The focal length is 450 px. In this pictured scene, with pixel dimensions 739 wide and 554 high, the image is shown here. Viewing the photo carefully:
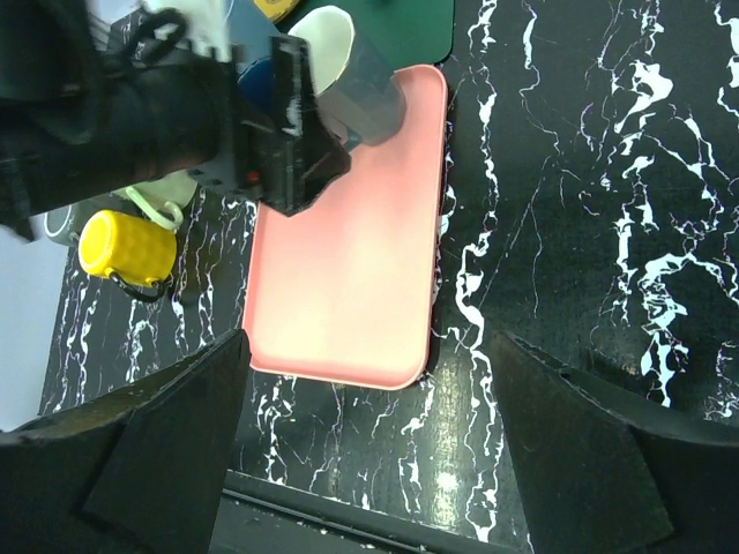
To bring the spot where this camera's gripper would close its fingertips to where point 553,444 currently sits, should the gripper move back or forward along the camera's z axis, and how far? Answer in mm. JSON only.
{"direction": "back", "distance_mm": 51}

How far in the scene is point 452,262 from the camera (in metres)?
0.392

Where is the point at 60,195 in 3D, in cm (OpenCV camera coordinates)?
(-14.5, -4.0, 20.7)

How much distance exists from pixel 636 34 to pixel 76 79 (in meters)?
0.379

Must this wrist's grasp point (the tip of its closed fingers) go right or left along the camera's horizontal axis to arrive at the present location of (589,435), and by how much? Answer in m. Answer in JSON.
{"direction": "right", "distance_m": 0.041}

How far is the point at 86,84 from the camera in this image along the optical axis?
0.616ft

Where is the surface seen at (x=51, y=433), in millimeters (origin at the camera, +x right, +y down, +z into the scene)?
(-50, 23, 69)

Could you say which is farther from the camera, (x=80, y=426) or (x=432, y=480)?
(x=432, y=480)

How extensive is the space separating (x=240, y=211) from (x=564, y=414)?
508 millimetres

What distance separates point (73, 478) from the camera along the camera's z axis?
0.209ft

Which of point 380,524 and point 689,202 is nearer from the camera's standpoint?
point 689,202

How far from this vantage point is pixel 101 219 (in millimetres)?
549

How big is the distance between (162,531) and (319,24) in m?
0.374

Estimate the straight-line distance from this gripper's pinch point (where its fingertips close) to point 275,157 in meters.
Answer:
0.159

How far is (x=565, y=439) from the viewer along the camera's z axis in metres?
0.092

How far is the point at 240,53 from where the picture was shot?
23.8 centimetres

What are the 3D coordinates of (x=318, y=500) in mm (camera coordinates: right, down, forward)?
(-52, 205, 421)

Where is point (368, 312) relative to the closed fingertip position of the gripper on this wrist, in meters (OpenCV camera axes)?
(-0.003, 0.009, 0.274)

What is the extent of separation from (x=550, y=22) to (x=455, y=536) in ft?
1.418

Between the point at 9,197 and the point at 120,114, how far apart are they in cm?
6.0

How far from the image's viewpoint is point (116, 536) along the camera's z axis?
0.075m

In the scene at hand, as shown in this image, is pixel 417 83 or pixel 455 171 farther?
pixel 417 83

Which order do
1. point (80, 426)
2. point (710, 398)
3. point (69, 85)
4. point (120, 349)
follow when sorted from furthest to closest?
1. point (120, 349)
2. point (710, 398)
3. point (69, 85)
4. point (80, 426)

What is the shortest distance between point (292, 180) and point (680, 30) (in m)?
0.308

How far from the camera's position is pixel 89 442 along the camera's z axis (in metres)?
0.067

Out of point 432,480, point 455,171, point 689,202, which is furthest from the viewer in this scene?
point 455,171

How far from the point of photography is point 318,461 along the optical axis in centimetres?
42.7
